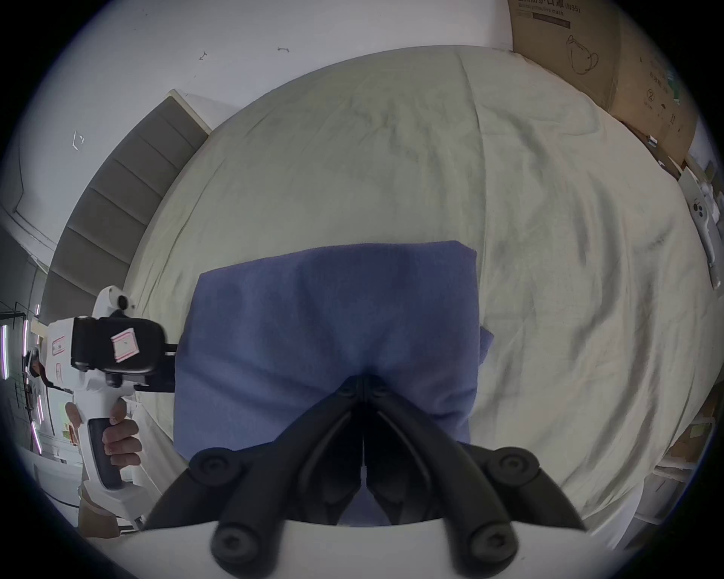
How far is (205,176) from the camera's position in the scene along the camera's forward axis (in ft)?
1.233

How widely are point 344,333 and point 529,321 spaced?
0.115 meters

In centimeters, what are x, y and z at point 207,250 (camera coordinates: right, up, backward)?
(-20.9, 5.3, -23.9)

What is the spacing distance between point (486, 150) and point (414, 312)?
0.609ft

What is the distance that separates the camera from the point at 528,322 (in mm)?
106

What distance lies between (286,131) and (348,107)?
0.121 meters

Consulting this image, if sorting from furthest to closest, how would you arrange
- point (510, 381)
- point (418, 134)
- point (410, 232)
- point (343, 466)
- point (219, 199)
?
point (219, 199) > point (418, 134) > point (410, 232) > point (510, 381) > point (343, 466)

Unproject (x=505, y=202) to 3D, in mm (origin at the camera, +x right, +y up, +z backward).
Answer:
(114, 70, -136)

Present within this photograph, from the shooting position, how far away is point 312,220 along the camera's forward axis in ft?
0.620

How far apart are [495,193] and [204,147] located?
3.359 ft

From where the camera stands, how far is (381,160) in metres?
0.191

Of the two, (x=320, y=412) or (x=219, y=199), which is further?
(x=219, y=199)

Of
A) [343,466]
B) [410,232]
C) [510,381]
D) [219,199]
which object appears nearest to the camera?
[343,466]

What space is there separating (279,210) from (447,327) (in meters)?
0.201

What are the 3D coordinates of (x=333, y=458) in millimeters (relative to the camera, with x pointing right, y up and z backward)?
(-10, -60, -60)

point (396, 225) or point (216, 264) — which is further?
point (216, 264)

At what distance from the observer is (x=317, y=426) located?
0.064m

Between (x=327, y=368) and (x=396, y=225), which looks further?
(x=396, y=225)

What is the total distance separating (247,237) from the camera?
214 mm

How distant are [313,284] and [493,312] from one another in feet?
0.361

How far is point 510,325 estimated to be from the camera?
0.110 meters

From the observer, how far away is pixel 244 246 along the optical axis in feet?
0.690

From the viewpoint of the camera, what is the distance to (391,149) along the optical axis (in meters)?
0.193
